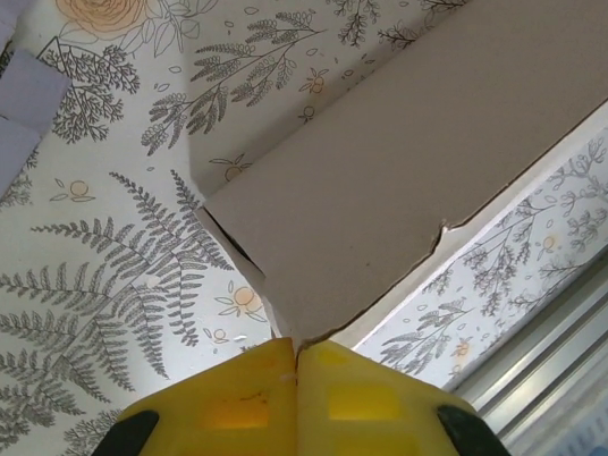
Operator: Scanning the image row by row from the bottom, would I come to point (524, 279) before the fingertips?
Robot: No.
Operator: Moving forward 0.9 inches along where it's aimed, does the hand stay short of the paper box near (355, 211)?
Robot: yes
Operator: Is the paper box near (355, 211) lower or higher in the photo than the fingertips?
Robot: The paper box near (355, 211) is higher in the photo.
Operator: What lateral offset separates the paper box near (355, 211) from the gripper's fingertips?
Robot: 1.6 centimetres right or so.
